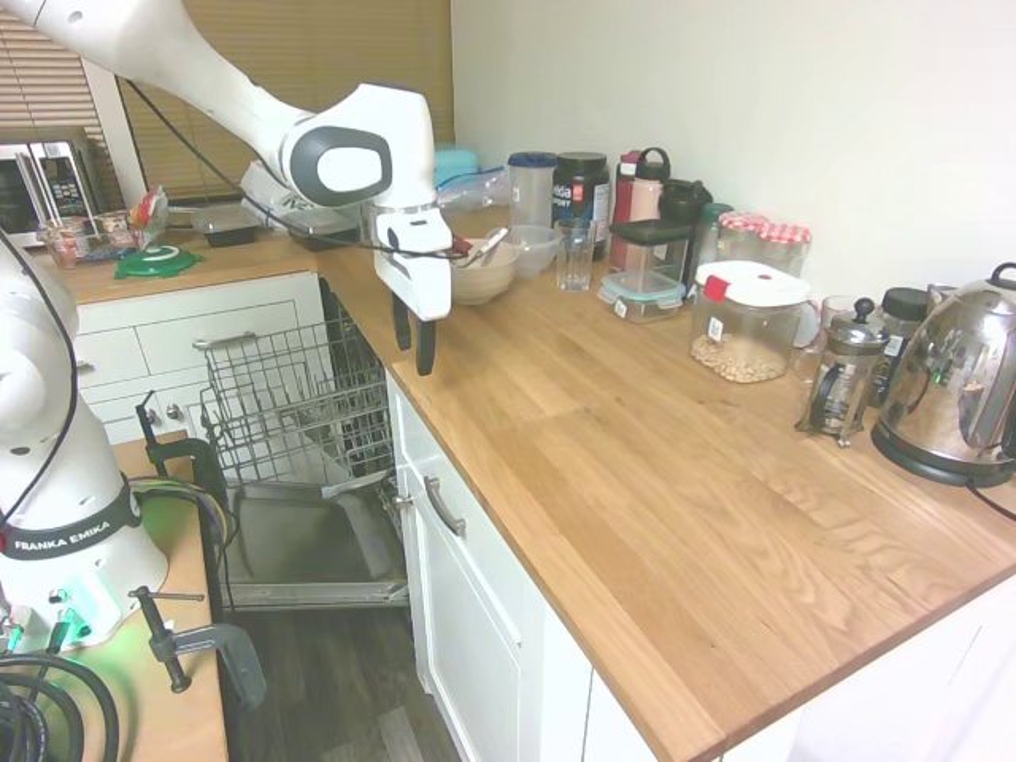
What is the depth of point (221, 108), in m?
0.67
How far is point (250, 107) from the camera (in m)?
0.69
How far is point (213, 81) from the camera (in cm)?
65.6
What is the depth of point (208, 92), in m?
0.66
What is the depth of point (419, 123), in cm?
69.3
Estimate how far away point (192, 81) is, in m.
0.64
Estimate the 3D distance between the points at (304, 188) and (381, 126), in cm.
11.0
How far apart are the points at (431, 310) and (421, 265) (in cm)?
5.4
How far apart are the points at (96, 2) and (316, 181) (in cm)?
22.4
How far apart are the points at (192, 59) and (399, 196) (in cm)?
24.2
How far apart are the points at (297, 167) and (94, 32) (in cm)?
19.4
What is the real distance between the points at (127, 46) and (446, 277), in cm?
36.3
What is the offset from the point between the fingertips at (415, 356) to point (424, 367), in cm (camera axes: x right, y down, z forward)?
1.9, 1.7, -4.1
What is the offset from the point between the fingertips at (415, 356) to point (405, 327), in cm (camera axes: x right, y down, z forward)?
-1.7, -4.2, 1.9
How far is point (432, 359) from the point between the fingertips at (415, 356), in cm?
5.2
